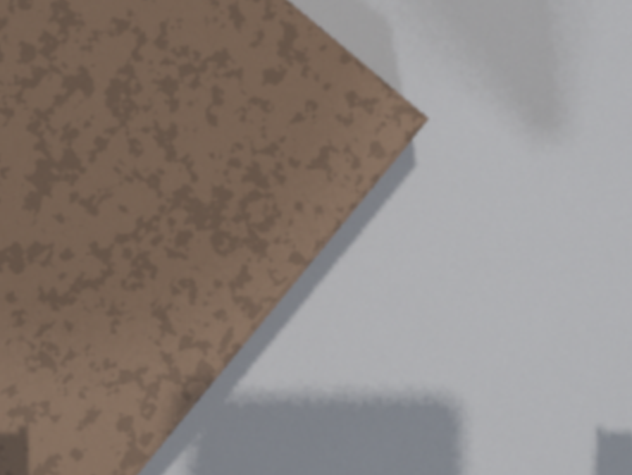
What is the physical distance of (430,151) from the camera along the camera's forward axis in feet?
0.55

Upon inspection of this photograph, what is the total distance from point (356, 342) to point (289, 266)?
0.03 meters

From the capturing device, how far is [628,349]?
0.559 feet

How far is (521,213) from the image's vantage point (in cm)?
16.8

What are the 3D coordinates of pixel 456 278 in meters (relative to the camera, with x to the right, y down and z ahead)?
(0.022, 0.006, 0.168)

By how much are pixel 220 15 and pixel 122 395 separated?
0.05 metres

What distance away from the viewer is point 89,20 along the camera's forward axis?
14.0 centimetres

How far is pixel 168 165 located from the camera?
142mm

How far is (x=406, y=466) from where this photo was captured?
0.559ft

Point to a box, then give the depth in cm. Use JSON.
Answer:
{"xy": [67, 225], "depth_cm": 14.2}

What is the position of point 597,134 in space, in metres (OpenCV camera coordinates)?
(0.044, -0.016, 0.167)

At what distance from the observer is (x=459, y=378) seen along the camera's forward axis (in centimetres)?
17.0

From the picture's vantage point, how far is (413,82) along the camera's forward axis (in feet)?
0.54

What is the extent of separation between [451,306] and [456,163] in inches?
0.88
